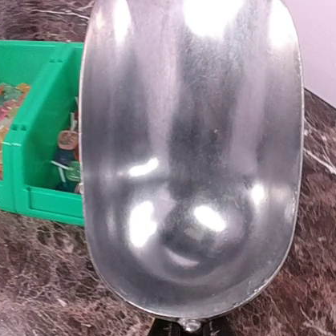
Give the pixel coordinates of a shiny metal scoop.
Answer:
(192, 139)

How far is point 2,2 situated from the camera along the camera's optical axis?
453 millimetres

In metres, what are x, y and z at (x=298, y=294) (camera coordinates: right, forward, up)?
(0.135, 0.244, -0.133)

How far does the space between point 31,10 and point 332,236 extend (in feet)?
2.067

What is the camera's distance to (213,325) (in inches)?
2.83

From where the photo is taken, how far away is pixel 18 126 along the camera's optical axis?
209mm

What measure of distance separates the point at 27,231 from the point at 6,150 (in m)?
0.088

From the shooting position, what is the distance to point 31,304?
0.210m

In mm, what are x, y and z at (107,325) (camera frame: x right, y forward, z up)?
(-55, 212, -139)

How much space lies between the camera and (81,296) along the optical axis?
8.76 inches

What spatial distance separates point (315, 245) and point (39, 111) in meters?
0.318

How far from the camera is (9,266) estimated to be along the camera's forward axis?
8.80 inches

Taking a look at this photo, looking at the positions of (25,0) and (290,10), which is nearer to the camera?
(290,10)

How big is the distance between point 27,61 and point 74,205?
0.193 m

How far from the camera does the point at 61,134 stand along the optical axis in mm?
280

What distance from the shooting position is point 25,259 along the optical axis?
23.0 centimetres

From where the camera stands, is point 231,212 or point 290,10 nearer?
point 231,212

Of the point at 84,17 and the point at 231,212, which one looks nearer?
the point at 231,212
